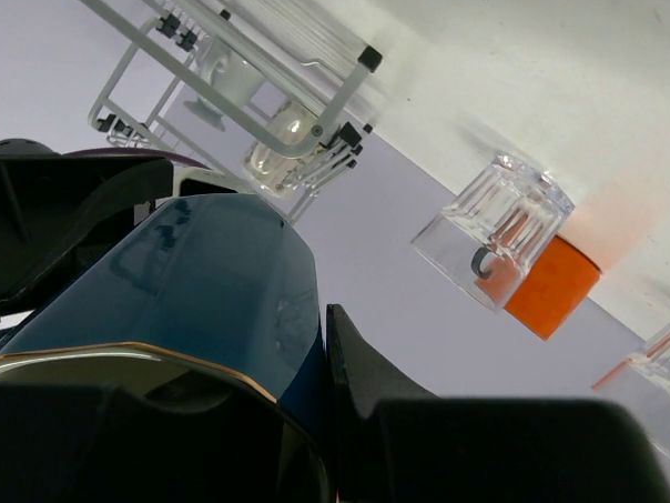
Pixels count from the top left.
Prompt: Tell me how far into the scene the point at column 425, row 210 sits, measured from the camera. In cm, please. Reply in plain English.
Response: The distance between the lens and the point at column 425, row 210 is 73.1 centimeters.

Prompt: Tell me how far into the scene the point at column 300, row 409 sits, measured from the camera. In cm, please. Reply in plain English.
Response: The distance between the lens and the point at column 300, row 409 is 8.3 centimeters.

Prompt: Tell me how far into the scene the point at column 635, row 184 sits, measured from the camera. In cm, please. Reply in plain English.
Response: The distance between the lens and the point at column 635, row 184 is 19.9 centimeters.

Prompt: Tell me how far into the scene the point at column 274, row 272 sits, measured from the camera. In cm, please. Reply in plain English.
Response: The distance between the lens and the point at column 274, row 272 is 11.0 centimeters.

